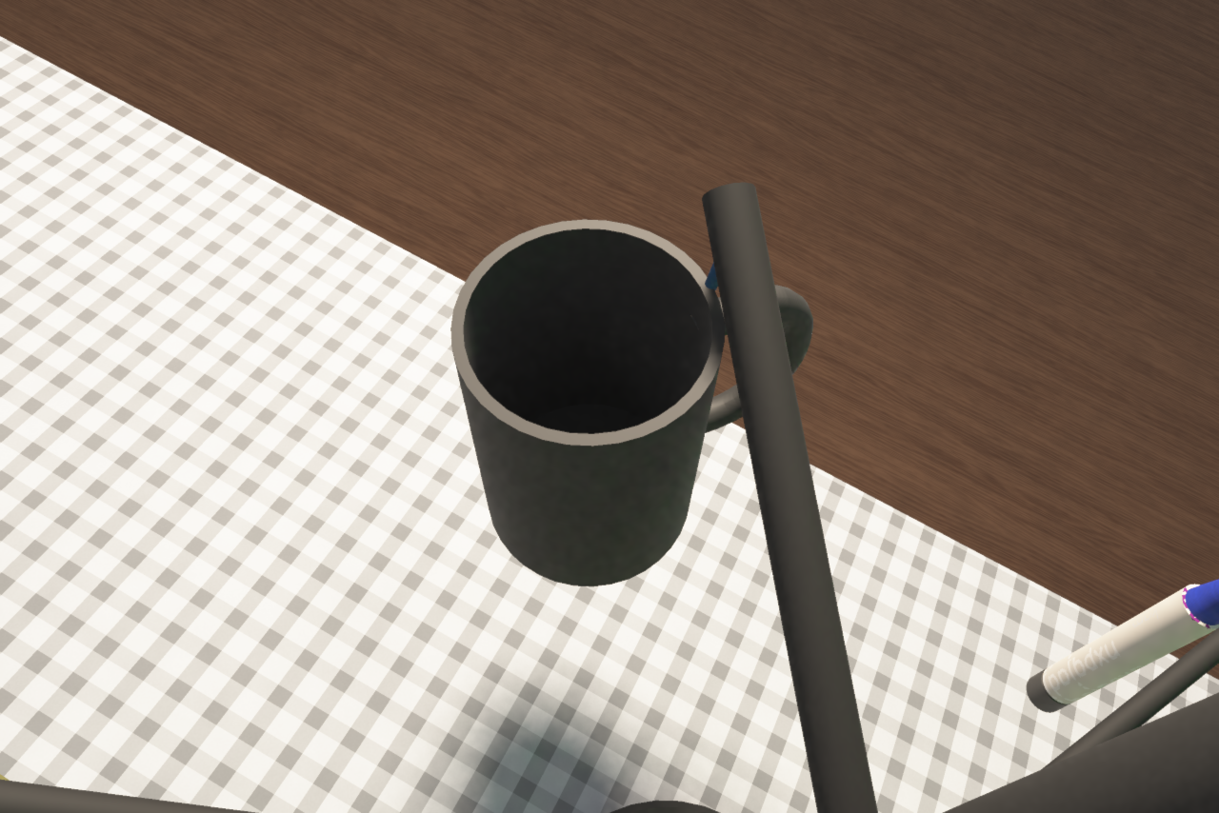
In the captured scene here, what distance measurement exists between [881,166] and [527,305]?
1.900m

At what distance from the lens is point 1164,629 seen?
0.287 metres

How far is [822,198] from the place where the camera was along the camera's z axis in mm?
1909

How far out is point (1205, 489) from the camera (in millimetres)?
1675

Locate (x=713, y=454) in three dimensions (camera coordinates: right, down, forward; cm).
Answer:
(5.1, 2.4, 46.9)

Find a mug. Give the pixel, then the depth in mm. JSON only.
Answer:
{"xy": [594, 368], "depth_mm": 303}

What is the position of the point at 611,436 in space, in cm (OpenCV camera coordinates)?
(0.1, 0.7, 21.5)

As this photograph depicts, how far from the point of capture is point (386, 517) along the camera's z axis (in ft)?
1.365

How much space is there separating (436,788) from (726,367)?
1298mm

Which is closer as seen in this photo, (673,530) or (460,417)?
(673,530)

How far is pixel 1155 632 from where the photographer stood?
0.950 ft

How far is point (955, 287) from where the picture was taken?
6.039 feet

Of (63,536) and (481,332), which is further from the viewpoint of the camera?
(63,536)

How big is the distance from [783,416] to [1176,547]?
1.668m

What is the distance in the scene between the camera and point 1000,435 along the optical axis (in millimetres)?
1651

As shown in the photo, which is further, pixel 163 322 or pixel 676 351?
pixel 163 322

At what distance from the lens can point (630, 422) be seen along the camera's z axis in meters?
0.319

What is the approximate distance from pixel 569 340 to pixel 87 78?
1.767 meters
